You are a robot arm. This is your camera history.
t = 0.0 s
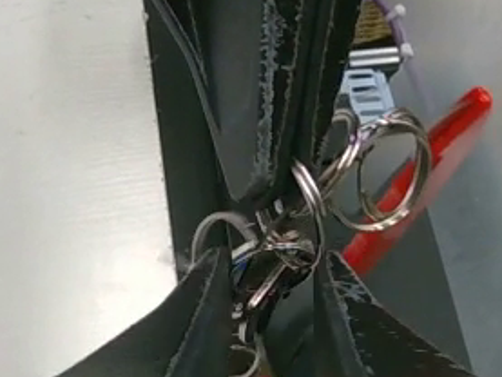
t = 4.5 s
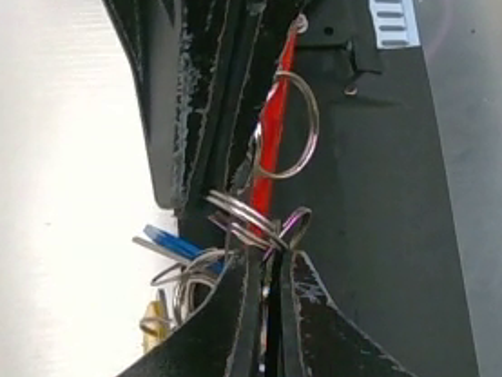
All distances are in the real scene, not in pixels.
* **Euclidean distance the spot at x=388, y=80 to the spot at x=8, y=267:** 249 mm
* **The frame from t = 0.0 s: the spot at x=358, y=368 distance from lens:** 85 mm
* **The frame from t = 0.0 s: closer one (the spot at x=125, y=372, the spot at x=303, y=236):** the spot at x=125, y=372
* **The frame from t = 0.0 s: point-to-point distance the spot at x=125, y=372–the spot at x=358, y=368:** 28 mm
